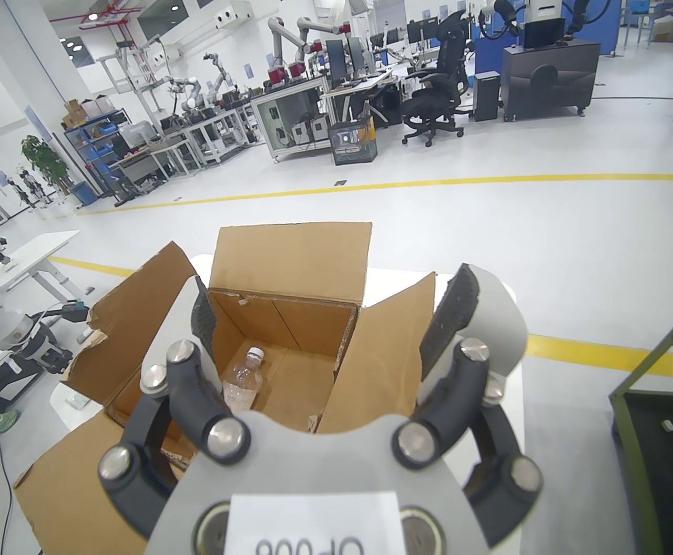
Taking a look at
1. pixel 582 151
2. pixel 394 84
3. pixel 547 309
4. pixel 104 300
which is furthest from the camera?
pixel 394 84

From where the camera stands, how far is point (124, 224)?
11.545 ft

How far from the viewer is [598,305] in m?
1.00

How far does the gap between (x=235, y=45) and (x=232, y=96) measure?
1.65 metres

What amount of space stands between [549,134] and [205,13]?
276.13 inches

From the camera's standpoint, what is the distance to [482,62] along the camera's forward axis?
305.0 centimetres

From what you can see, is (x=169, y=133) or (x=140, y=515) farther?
(x=169, y=133)

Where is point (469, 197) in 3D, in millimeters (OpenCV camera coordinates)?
(1045, -528, 1835)

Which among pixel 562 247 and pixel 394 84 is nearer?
pixel 562 247

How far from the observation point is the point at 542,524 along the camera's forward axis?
603 millimetres

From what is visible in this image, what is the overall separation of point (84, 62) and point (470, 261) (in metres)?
8.58

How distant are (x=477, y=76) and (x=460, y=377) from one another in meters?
3.92

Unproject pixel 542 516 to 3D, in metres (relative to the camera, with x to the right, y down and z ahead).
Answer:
(0.605, 0.699, 0.616)

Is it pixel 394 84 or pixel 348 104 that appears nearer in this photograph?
pixel 348 104

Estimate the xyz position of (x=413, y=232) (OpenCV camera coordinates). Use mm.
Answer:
(572, -250, 1713)

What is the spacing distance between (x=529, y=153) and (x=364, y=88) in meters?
1.76

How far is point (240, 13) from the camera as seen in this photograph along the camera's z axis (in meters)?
4.87

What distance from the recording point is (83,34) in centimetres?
492.3

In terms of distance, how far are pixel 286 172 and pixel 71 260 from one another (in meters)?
2.99

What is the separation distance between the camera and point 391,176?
241.1cm

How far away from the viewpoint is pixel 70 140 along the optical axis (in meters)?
4.37

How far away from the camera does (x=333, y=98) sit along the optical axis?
9.568 feet

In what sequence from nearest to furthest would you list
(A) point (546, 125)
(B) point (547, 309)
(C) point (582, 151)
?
(B) point (547, 309), (C) point (582, 151), (A) point (546, 125)
